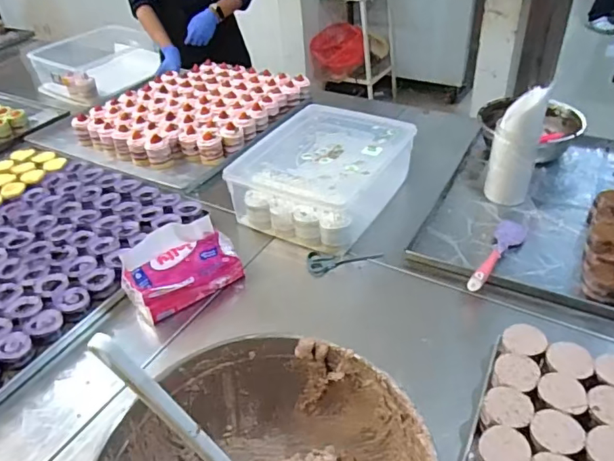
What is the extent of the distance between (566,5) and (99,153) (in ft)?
6.244

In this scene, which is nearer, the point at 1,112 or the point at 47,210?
the point at 47,210

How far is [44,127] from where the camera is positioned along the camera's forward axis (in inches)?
59.26

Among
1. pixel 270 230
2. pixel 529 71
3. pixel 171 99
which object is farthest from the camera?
pixel 529 71

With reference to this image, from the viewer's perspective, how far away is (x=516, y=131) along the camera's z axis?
3.199 ft

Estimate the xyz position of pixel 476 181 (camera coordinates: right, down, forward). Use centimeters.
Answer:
(38.5, -11.2, 114.9)

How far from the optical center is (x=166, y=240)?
86.9 cm

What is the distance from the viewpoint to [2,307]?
860 millimetres

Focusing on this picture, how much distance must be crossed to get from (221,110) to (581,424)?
1082 millimetres

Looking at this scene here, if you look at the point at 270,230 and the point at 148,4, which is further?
the point at 148,4

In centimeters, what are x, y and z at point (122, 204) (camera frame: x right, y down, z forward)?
(-39.5, -5.6, 107.9)

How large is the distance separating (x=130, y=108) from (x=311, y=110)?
0.550 metres

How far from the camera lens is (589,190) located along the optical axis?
3.556ft

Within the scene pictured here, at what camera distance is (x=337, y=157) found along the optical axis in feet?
3.372

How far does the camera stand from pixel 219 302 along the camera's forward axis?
91.6 cm

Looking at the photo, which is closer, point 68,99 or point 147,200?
point 147,200

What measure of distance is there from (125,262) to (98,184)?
37.8cm

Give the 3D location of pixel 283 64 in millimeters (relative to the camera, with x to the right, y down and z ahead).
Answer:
(-129, -917, 2794)

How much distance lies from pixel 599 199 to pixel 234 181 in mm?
712

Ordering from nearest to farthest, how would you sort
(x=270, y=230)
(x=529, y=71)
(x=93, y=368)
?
1. (x=93, y=368)
2. (x=270, y=230)
3. (x=529, y=71)

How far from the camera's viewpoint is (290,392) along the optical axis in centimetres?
65.4

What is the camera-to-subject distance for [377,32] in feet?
8.795

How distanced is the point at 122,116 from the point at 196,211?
1.587 feet
